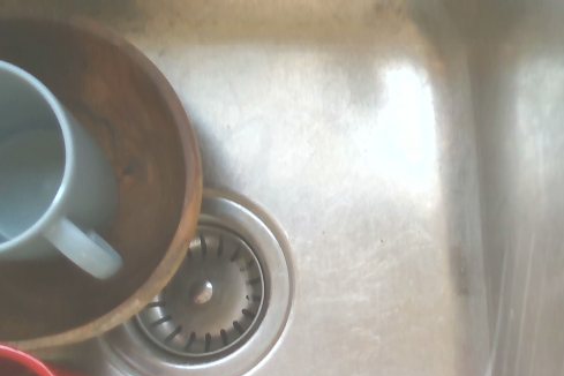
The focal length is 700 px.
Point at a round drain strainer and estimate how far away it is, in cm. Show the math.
Pixel: (205, 311)
Edge pixels: (174, 352), (249, 246)
Size in pixels = √((249 - 174)² + (352 - 246)²) = 130 px
Real size ≈ 7.3 cm
Distance = focal length × real size / size in pixels = 700 × 7.3 / 130 = 39.3 cm
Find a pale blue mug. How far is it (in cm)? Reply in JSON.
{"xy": [35, 129], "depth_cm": 37.7}
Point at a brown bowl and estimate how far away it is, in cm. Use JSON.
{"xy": [98, 75], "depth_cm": 38.2}
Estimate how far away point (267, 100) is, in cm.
40.8
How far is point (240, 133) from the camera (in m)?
0.408
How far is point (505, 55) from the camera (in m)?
0.333
